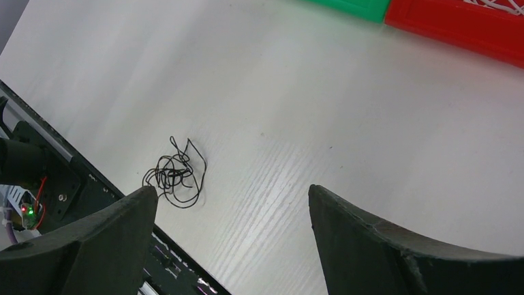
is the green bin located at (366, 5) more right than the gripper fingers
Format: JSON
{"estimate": true}
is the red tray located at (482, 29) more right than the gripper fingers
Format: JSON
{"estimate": true}
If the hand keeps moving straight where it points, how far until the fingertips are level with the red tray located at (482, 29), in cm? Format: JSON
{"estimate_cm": 12.5}
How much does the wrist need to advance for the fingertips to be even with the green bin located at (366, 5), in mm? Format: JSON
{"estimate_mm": 179}
